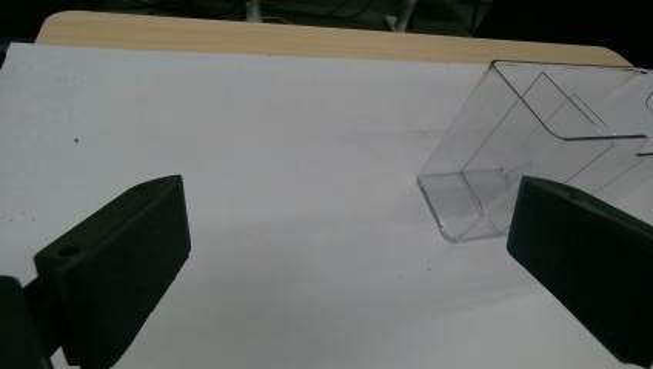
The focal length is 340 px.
* **the spot at (330,205) → the spot at (68,111) length (cm):** 19.4
* **depth of the spot at (482,123) (cm):** 18.9
* **the spot at (68,111) camera range (cm):** 23.2
* **sensor-to-spot at (330,205) distance (cm):** 22.7
* **the spot at (304,294) depth value (cm):** 18.7
* **range to the spot at (37,182) (cm):** 19.6
* **the spot at (390,51) z distance from camera (cm):** 40.8
* **the spot at (359,254) depth (from camera) (cm):** 20.9
